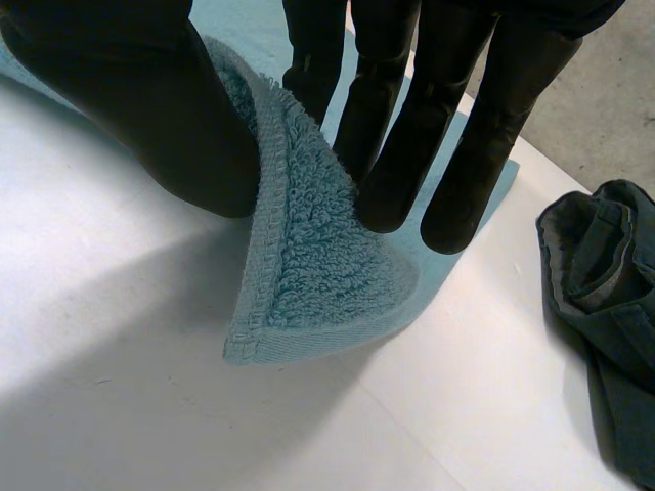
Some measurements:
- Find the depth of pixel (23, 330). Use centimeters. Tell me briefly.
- Pixel (23, 330) has a depth from the camera of 11.6 centimeters.
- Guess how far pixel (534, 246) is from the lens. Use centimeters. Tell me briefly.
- The distance from the camera to pixel (534, 246) is 32.8 centimeters.
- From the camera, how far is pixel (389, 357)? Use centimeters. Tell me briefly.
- The image puts pixel (389, 357) at a depth of 17.5 centimeters.
